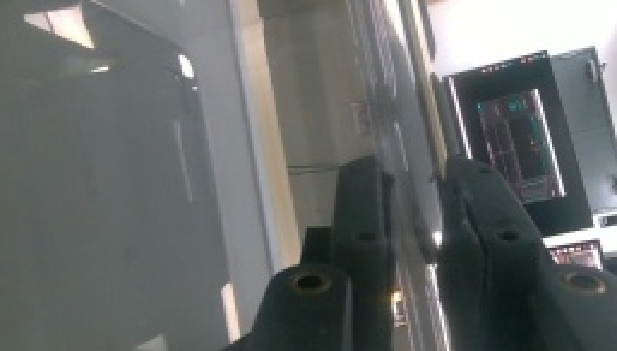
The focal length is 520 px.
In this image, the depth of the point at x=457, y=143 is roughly 1.73 m.
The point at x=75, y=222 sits 0.20 m from the camera.
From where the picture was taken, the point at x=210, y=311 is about 0.27 m away.
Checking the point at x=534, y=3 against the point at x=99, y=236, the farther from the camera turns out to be the point at x=534, y=3.
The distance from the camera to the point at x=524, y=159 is 1.64 m.
